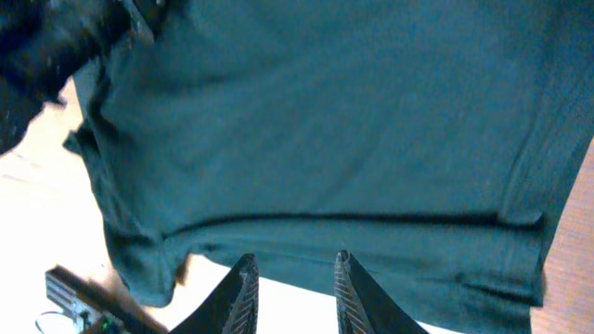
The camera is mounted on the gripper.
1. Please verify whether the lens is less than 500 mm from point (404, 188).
yes
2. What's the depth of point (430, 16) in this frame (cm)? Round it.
24 cm
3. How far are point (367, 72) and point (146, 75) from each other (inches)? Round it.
11 in
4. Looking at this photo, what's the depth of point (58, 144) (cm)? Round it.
51 cm
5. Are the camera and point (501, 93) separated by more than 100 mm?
yes
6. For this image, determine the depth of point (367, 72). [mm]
271 mm
